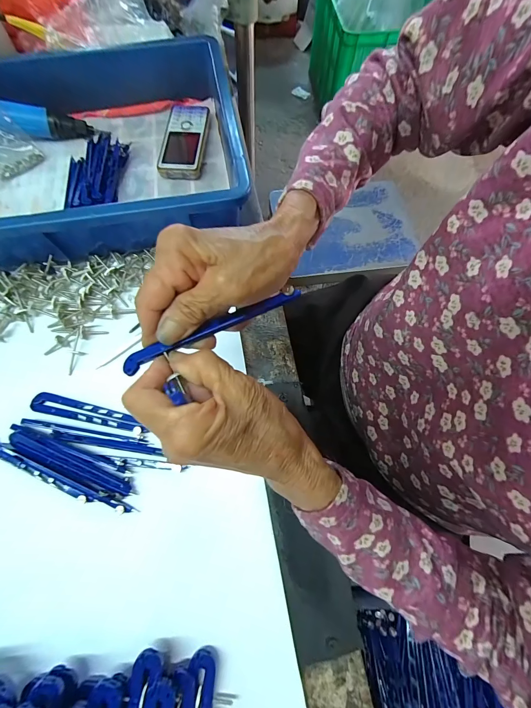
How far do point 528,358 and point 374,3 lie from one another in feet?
7.151

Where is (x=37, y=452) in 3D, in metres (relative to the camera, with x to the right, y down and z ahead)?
(-0.205, 0.089, 0.262)

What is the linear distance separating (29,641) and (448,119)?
1.619ft

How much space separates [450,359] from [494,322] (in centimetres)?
4.4

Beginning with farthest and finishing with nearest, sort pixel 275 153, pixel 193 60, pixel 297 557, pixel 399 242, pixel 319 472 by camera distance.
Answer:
1. pixel 275 153
2. pixel 399 242
3. pixel 193 60
4. pixel 297 557
5. pixel 319 472

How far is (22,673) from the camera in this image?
219 millimetres

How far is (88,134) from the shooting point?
0.424 m

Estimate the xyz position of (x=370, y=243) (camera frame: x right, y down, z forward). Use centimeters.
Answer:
(39.0, -41.1, 107.9)

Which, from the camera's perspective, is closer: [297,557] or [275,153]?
[297,557]

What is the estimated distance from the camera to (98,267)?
335 mm

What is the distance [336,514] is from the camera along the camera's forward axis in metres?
0.172

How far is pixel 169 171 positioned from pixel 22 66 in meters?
0.242

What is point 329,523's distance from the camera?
175 millimetres

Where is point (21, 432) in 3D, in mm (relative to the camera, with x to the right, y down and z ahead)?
(-227, 73, 269)

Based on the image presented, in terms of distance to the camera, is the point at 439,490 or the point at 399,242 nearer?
the point at 439,490

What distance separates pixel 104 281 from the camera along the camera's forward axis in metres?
0.336

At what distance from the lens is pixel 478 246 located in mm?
185

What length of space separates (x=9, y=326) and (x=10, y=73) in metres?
0.358

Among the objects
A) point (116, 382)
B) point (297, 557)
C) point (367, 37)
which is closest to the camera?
point (297, 557)

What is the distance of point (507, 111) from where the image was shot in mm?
176

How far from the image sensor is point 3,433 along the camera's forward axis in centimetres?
28.4

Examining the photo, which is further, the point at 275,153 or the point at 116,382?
the point at 275,153

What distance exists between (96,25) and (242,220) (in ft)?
1.182
